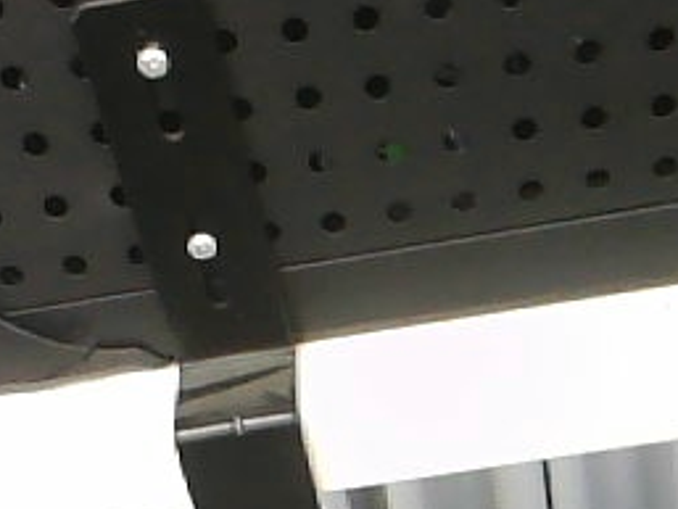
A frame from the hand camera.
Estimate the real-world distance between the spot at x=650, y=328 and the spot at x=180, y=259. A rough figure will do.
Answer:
The spot at x=180, y=259 lies at a distance from the spot at x=650, y=328 of about 12 cm.
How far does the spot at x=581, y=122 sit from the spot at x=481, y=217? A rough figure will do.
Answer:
The distance separating the spot at x=481, y=217 and the spot at x=581, y=122 is roughly 3 cm.
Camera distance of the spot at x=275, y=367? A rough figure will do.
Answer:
The range from the camera to the spot at x=275, y=367 is 33 cm.
